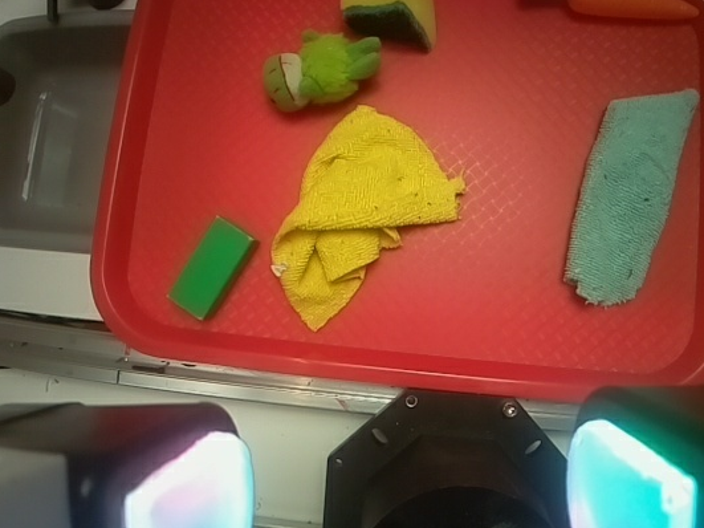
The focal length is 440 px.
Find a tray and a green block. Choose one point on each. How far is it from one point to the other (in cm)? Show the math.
Tray: pixel (430, 341), depth ≈ 28.6 cm
Green block: pixel (214, 268), depth ≈ 27.9 cm
Offset in the image plane ≈ 14.7 cm
Depth offset = 28.6 - 27.9 = 0.7 cm
Distance = √(offset in the image plane² + depth offset²) = √(14.7² + 0.7²) = 14.7 cm
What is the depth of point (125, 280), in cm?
29.0
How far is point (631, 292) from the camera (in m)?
0.273
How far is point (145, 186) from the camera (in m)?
0.298
